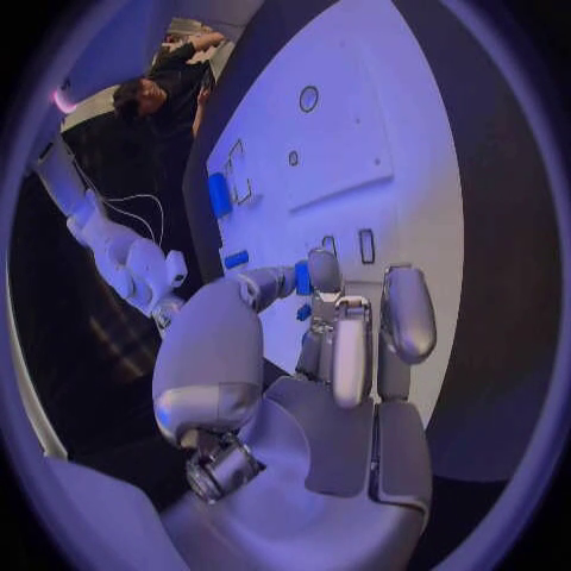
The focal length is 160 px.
Q: depth from camera for point (289, 233)
Reply in plain English.
A: Its depth is about 7.5 inches.
Q: depth from camera for point (189, 179)
Reply in plain English.
A: Its depth is about 16.8 inches.
Q: depth from camera for point (204, 268)
Reply in plain English.
A: Its depth is about 20.8 inches.
Q: depth from camera for point (278, 343)
Reply in plain English.
A: Its depth is about 11.3 inches.
Q: depth from camera for point (221, 221)
Reply in plain English.
A: Its depth is about 12.5 inches.
Q: depth from camera for point (250, 165)
Reply in plain English.
A: Its depth is about 7.3 inches.
